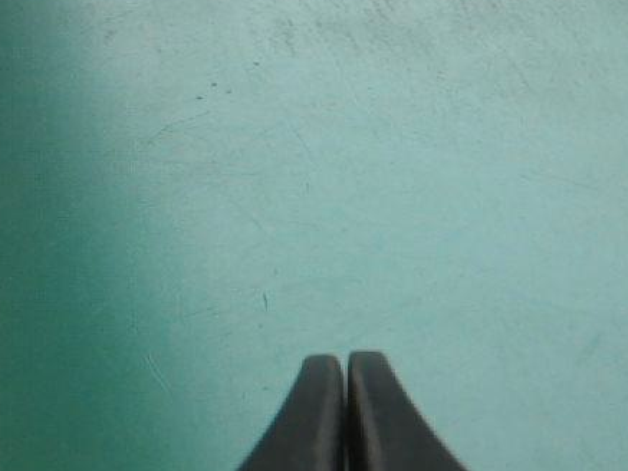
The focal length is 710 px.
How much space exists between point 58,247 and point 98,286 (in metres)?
0.031

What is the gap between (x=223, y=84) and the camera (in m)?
0.404

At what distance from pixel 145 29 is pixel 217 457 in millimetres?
270

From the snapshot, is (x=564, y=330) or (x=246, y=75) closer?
(x=564, y=330)

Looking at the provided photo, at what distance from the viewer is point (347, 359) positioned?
299 millimetres

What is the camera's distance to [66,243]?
33.6 centimetres

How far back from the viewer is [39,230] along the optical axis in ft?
1.118

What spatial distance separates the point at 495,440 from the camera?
278 mm

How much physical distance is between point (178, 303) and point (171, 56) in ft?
0.559

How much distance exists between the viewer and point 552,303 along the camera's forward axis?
31.5 centimetres

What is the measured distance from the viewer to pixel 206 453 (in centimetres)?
27.6

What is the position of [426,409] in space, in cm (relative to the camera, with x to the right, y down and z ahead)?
(4.5, 7.0, 28.6)

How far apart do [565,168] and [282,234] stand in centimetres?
15.2

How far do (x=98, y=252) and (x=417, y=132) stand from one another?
0.571ft

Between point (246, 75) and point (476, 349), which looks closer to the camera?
point (476, 349)

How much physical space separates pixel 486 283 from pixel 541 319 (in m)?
0.028

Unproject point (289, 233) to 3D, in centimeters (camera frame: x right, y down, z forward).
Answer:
(-1.2, -0.1, 33.9)

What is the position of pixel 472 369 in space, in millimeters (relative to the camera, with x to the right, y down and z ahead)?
(66, 56, 297)

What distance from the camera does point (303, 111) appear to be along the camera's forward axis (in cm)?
39.0

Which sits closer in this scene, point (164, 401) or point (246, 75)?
point (164, 401)

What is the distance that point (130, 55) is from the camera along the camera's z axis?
1.371ft
